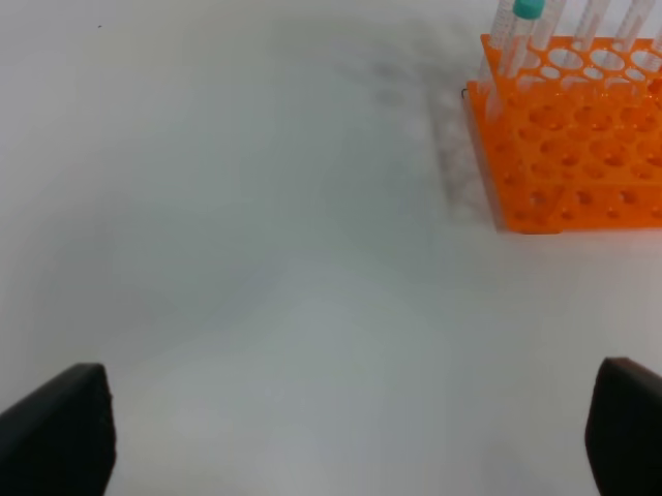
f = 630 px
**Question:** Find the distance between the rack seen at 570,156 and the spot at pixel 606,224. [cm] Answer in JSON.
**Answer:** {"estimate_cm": 5.6}

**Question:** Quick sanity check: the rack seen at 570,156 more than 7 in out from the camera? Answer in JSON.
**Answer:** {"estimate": true}

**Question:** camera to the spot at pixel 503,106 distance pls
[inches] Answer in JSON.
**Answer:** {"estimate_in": 18.0}

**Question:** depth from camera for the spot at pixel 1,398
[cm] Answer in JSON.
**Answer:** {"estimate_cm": 34.1}

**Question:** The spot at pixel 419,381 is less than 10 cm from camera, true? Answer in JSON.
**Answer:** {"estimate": false}

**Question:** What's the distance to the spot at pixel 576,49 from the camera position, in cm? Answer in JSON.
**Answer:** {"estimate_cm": 50.3}

